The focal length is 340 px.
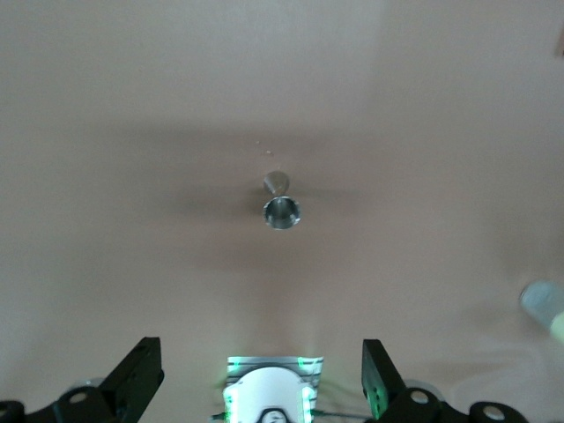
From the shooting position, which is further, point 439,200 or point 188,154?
point 439,200

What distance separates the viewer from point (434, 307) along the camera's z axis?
2.261 feet

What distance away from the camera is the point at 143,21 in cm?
43.3

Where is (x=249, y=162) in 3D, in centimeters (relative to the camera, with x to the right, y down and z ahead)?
(-5.4, -8.1, 52.6)

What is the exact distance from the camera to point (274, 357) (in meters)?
0.709

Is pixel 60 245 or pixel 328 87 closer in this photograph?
pixel 328 87

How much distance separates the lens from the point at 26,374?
66.9cm

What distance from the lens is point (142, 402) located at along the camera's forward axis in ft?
0.423

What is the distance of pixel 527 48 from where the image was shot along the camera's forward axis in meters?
0.490

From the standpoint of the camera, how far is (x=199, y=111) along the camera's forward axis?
48.7cm

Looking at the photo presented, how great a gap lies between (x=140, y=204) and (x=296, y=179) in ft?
0.821

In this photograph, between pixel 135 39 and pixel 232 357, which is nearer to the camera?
pixel 135 39

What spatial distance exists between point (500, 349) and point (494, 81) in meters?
0.589

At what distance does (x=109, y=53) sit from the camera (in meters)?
0.445

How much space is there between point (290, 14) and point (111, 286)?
0.524 meters

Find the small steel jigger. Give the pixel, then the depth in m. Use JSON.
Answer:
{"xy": [282, 203], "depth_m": 0.454}

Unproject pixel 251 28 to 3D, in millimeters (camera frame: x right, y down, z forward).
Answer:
(-44, -246, 448)

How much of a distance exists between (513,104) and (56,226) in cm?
74.3
